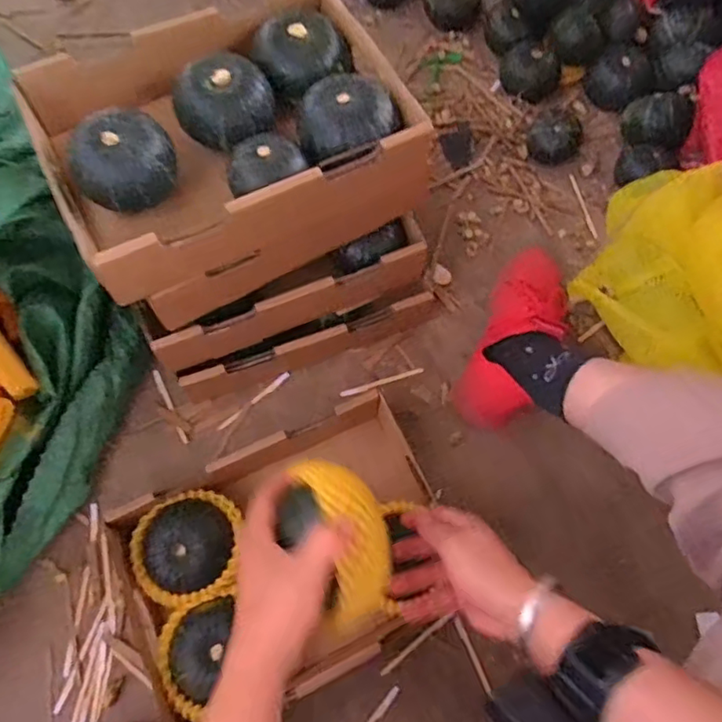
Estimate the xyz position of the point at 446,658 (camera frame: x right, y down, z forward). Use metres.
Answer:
(0.088, 0.305, 0.587)

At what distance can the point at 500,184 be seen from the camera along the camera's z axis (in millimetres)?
825

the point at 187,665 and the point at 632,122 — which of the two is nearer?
the point at 187,665

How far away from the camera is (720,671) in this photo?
402 millimetres

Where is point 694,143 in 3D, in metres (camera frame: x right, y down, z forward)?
(0.464, -0.303, 0.797)

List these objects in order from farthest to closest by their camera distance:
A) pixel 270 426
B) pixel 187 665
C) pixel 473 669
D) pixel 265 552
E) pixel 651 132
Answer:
pixel 651 132
pixel 270 426
pixel 473 669
pixel 187 665
pixel 265 552

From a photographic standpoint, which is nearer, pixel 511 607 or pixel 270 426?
pixel 511 607

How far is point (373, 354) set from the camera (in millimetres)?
709

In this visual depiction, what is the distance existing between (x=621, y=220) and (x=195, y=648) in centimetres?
68.3

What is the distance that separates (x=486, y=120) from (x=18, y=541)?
2.709 ft

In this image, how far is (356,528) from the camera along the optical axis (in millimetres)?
383

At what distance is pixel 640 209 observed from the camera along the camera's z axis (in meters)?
0.706

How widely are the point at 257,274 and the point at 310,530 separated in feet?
0.894

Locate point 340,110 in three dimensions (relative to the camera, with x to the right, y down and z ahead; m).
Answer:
(-0.018, -0.221, 0.505)

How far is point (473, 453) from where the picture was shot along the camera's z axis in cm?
68.4

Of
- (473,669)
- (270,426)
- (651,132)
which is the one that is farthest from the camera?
(651,132)

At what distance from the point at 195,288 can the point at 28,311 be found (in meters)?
0.210

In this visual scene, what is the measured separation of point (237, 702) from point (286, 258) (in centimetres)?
38.4

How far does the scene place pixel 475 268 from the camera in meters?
0.777

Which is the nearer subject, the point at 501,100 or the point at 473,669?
the point at 473,669

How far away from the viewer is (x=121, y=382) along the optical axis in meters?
0.658

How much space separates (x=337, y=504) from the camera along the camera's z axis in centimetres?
38.8

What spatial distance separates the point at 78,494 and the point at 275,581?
0.359 metres
